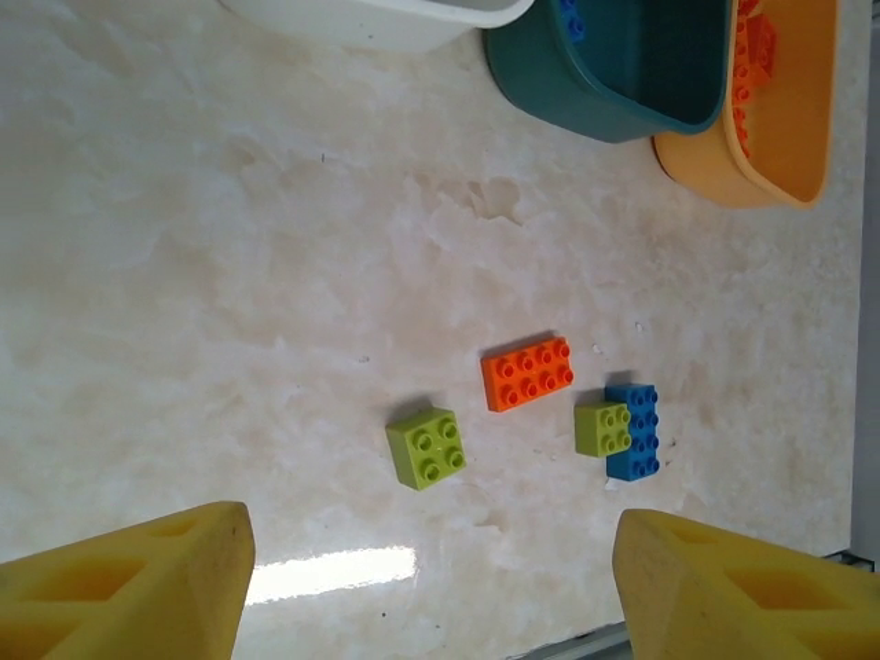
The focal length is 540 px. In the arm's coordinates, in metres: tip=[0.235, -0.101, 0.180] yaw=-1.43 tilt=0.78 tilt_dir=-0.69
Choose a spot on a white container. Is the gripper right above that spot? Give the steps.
White container: at (410, 26)
Going straight down, the gripper lands at: (203, 426)
Error right in the image ≈ 0.070 m
Error up in the image ≈ 0.174 m
Image right, in the arm's axes = (cos(yaw), sin(yaw)) = (cos(-1.43), sin(-1.43)) = (0.140, -0.990)
Image up, in the arm's axes = (-sin(yaw), cos(yaw)) = (0.990, 0.140)
Move = error right × image right + error up × image up = 0.070 × (0.140, -0.990) + 0.174 × (0.990, 0.140) = (0.182, -0.045) m
New position = tip + move = (0.235, -0.101) + (0.182, -0.045) = (0.417, -0.146) m
Length of the move = √(0.182² + (-0.045)²) = 0.187 m
Lined up (within 0.02 m)? 0.187 ≥ 0.02, so no
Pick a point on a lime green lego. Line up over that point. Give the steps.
Lime green lego: at (426, 440)
Going straight down, the gripper lands at: (203, 426)
Error right in the image ≈ 0.102 m
Error up in the image ≈ -0.011 m
Image right, in the arm's axes = (cos(yaw), sin(yaw)) = (cos(-1.43), sin(-1.43)) = (0.140, -0.990)
Image up, in the arm's axes = (-sin(yaw), cos(yaw)) = (0.990, 0.140)
Move = error right × image right + error up × image up = 0.102 × (0.140, -0.990) + (-0.011) × (0.990, 0.140) = (0.003, -0.103) m
New position = tip + move = (0.235, -0.101) + (0.003, -0.103) = (0.238, -0.204) m
Length of the move = √(0.003² + (-0.103)²) = 0.103 m
Lined up to begin with (within 0.02 m)? 0.103 ≥ 0.02, so no
